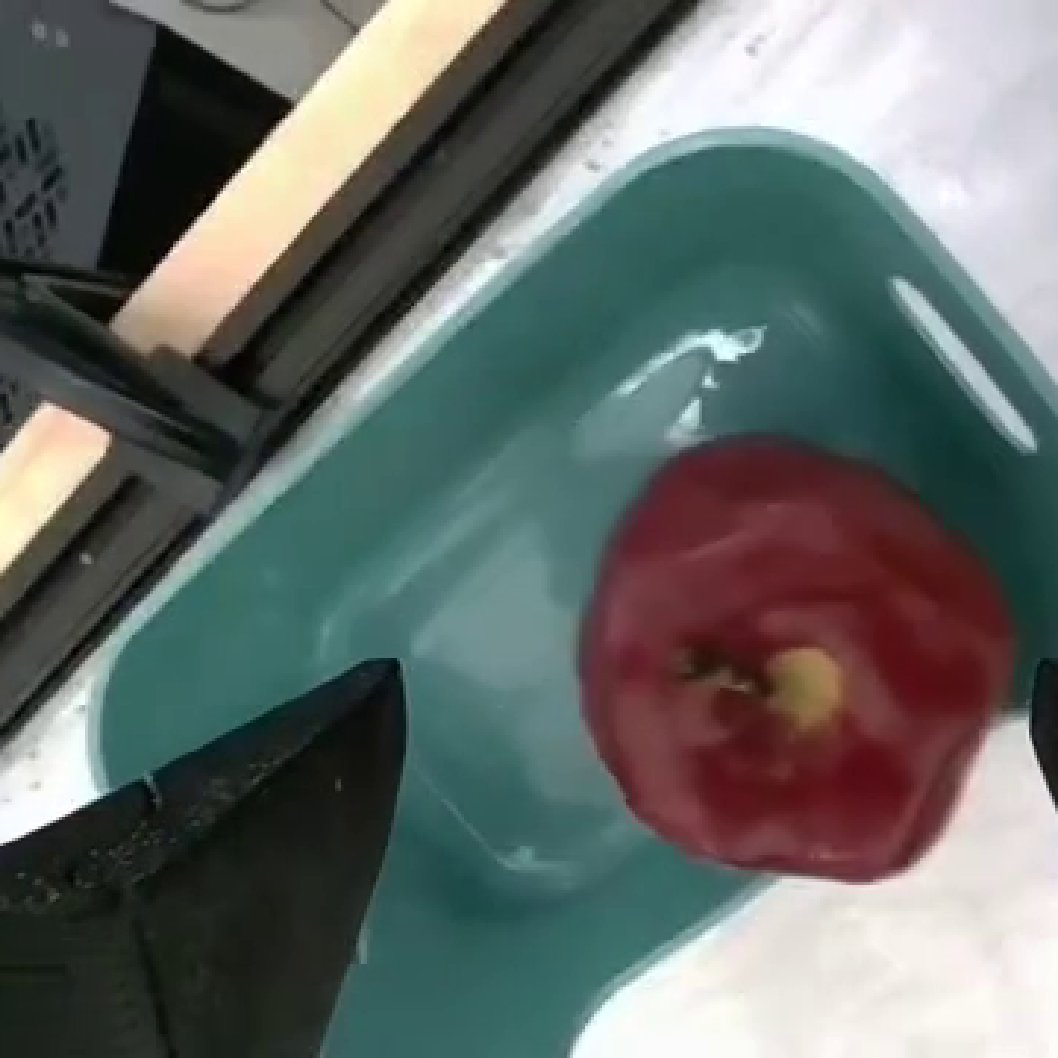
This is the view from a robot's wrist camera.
Which side edge of the frame is the teal container near x=739, y=298 closest to: right or left?

right

Which way should the wrist camera pan, left or right, to bring the teal container near x=739, y=298 to the middle of the image?

right

